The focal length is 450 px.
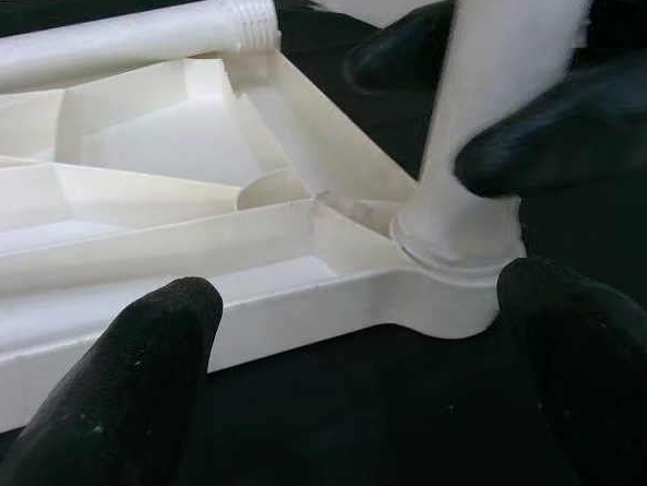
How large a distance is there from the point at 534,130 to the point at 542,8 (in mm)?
49

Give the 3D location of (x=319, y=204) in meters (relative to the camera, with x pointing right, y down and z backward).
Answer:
(-0.002, -0.017, -0.201)

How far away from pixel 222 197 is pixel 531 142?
16.2cm

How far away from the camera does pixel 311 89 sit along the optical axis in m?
0.321

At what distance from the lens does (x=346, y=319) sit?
0.184m

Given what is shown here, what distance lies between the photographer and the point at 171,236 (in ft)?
0.636

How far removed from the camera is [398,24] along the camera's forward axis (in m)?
0.157

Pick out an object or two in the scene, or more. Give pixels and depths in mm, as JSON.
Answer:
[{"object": "corner socket", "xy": [454, 268], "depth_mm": 172}]

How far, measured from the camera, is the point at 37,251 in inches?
7.25

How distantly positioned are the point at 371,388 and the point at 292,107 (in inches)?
9.87

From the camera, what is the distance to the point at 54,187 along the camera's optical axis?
0.788ft

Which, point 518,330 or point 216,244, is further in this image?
point 216,244

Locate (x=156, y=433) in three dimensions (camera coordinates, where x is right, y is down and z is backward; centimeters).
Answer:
(-2.5, 2.8, -6.6)

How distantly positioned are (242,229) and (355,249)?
0.051 meters

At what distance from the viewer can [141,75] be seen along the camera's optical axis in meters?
0.345

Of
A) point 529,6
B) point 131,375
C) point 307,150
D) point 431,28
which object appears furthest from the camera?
point 307,150

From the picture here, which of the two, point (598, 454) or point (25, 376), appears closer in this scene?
point (598, 454)

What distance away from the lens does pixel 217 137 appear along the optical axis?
1.077 feet
